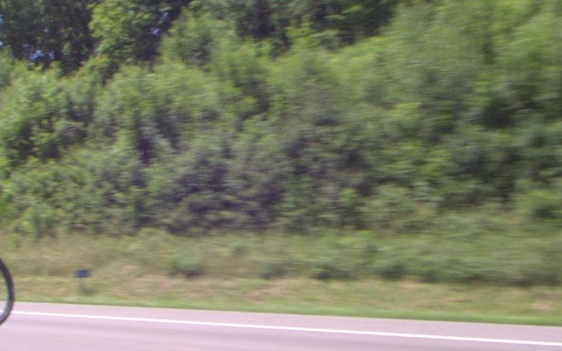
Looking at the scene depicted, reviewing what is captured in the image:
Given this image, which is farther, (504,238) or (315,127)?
(315,127)

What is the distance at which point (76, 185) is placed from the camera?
29.0 metres

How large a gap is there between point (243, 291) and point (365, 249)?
3891 millimetres

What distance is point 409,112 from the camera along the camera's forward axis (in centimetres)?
2406

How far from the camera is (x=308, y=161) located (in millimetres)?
23655

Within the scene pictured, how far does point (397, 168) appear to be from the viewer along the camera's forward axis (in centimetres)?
2268

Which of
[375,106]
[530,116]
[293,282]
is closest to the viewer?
[293,282]

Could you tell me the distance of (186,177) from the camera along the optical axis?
2563cm

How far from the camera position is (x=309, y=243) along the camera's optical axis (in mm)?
21748

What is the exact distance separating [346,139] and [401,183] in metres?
2.50

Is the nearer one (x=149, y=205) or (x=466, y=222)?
(x=466, y=222)

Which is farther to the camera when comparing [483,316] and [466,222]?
[466,222]

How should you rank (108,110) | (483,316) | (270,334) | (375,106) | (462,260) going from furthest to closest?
(108,110) → (375,106) → (462,260) → (483,316) → (270,334)

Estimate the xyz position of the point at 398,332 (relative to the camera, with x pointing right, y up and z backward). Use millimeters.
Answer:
(2320, -2985, -13158)

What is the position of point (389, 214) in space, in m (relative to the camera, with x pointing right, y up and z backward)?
(3.44, -1.23, -21.75)

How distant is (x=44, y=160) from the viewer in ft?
107

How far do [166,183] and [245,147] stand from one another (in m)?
3.49

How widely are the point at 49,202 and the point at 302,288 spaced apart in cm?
1571

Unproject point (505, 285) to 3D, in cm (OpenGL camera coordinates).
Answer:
(585, -280, -1783)

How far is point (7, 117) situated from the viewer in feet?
119

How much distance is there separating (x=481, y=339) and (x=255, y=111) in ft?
57.2

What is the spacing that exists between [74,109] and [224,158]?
1285 centimetres

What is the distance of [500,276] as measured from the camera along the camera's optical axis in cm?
1800
